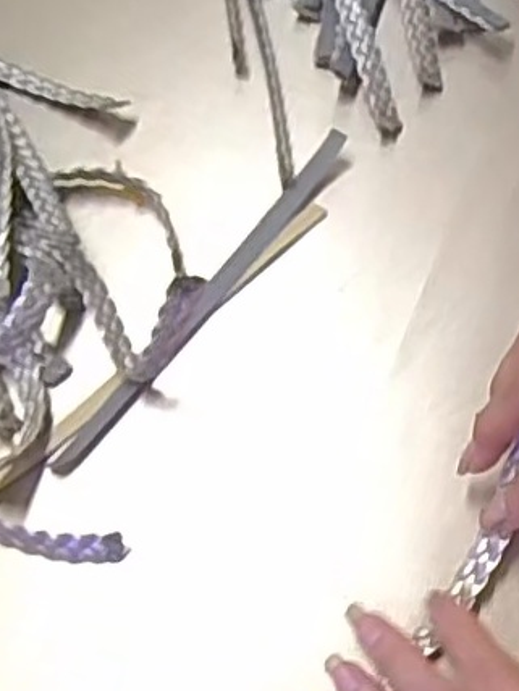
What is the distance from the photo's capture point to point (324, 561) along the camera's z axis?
0.339 m

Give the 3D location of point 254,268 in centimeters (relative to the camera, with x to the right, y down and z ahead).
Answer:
(-0.1, -3.1, 40.8)

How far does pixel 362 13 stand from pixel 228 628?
0.284 m

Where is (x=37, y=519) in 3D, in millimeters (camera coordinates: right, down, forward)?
(-85, 68, 363)

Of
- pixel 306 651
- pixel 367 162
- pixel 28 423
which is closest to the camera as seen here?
pixel 306 651

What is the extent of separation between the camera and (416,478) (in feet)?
1.155

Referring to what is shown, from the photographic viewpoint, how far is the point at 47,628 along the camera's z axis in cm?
34.3

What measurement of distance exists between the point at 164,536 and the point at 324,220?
0.502ft

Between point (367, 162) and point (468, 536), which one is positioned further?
point (367, 162)

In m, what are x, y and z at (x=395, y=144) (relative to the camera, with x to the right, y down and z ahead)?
(0.061, -0.087, 0.427)

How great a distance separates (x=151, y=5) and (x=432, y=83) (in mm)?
144

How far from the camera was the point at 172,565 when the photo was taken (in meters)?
0.350

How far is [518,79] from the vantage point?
437mm

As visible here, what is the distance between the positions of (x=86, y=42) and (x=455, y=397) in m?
0.252

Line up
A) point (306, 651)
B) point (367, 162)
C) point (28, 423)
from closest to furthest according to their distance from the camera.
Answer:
point (306, 651)
point (28, 423)
point (367, 162)

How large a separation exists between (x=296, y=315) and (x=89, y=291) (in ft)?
0.283

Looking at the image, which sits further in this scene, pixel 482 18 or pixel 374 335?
pixel 482 18

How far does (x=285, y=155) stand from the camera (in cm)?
42.4

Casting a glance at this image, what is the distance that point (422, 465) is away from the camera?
0.354 metres

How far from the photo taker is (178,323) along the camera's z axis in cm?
35.7

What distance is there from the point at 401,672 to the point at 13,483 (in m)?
0.169

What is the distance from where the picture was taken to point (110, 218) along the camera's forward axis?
0.442 meters

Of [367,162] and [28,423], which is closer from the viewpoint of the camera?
[28,423]
